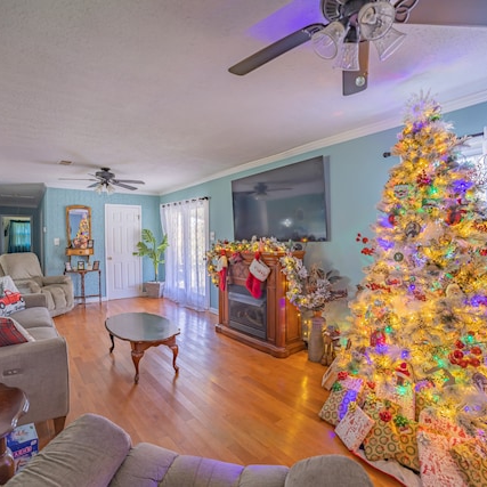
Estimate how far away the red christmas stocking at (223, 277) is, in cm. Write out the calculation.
Endpoints: (223, 267), (222, 291)
Physical size ~ 32.1 cm
Size in the image = sqrt((223 - 222)**2 + (291 - 267)**2) = 24 px
Focal length ~ 290 px
Distance from the camera = focal length * physical size / size in the image = 290 * 32.1 / 24 = 387.9 cm
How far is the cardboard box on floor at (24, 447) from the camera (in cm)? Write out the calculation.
Endpoints: (16, 427), (26, 462)
Physical size ~ 18.2 cm
Size in the image = sqrt((26 - 16)**2 + (462 - 427)**2) = 36 px
Distance from the camera = focal length * physical size / size in the image = 290 * 18.2 / 36 = 146.6 cm
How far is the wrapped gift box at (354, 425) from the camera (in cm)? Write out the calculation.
Endpoints: (366, 412), (343, 443)
Physical size ~ 23.7 cm
Size in the image = sqrt((366 - 343)**2 + (443 - 412)**2) = 39 px
Distance from the camera = focal length * physical size / size in the image = 290 * 23.7 / 39 = 176.2 cm
